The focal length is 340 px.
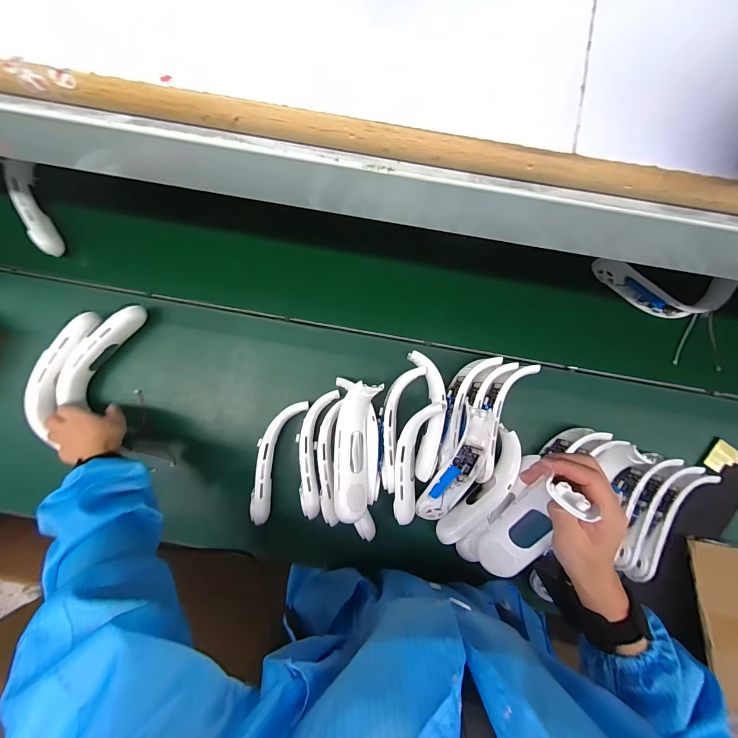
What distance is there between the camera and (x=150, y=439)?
559mm

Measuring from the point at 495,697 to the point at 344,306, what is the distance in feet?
2.623

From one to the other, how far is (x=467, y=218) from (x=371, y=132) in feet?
1.497

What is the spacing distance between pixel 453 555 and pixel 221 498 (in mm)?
380

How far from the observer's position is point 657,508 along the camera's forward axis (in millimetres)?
509

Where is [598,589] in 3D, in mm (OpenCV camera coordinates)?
(204, 196, 303)

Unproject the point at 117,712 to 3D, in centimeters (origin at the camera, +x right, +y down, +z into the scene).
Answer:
(-15.0, 20.5, 20.3)

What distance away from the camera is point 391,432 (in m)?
0.515

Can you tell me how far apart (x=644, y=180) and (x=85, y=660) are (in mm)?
401

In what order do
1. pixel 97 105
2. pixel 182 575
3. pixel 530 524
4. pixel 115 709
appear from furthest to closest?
pixel 182 575, pixel 530 524, pixel 115 709, pixel 97 105

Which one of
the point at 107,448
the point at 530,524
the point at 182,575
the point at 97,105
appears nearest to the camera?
the point at 97,105

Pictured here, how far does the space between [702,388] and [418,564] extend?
58.0 centimetres

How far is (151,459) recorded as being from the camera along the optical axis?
0.552m

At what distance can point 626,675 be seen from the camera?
29.3 centimetres

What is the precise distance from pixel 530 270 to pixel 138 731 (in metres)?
0.769

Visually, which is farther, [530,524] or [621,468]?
[621,468]

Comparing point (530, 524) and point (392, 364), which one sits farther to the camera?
point (392, 364)

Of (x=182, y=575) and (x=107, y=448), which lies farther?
(x=182, y=575)

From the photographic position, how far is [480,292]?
76.0 cm

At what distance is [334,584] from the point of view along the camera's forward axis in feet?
1.545

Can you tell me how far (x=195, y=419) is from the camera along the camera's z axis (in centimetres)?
56.4

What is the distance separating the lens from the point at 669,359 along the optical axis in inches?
22.54

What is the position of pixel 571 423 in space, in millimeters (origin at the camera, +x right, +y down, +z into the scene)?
(341, 91, 572)
